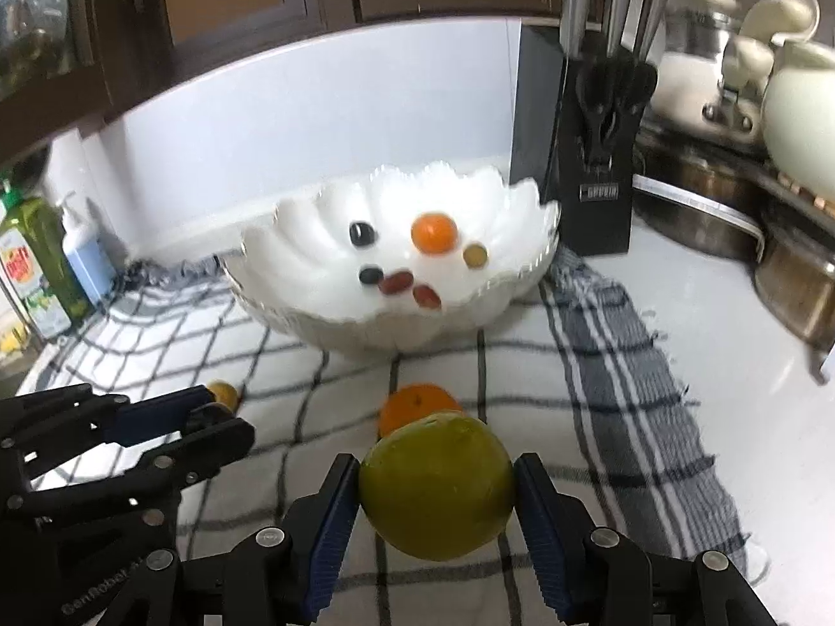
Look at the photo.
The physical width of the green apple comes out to 4.5cm.
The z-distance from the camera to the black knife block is 31.3cm.
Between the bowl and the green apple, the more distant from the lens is the bowl.
